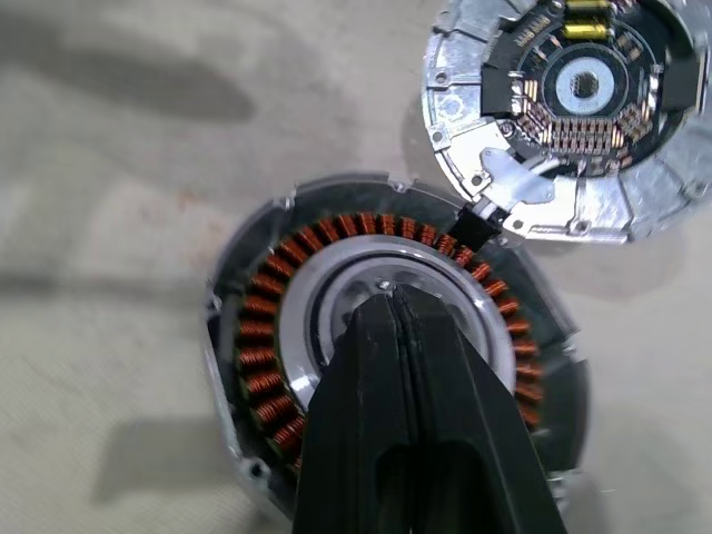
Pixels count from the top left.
Comparing the motor housing at column 261, row 356 and the spot at pixel column 448, row 67, the smaller distance from the camera belongs to the motor housing at column 261, row 356.
The estimated depth of the spot at pixel column 391, row 169 from the camera is 16.4 cm.
The Euclidean distance from the motor housing at column 261, row 356 to the spot at pixel column 460, row 115 measures 8.9 cm.
Comparing the spot at pixel column 460, row 115 with the spot at pixel column 386, row 92, the nearer to the camera is the spot at pixel column 460, row 115.
